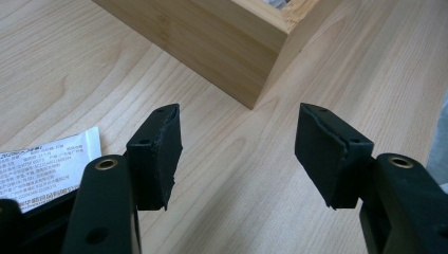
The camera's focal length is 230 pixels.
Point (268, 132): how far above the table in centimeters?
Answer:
It's 0.0 centimetres up.
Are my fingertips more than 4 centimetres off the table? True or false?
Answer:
true
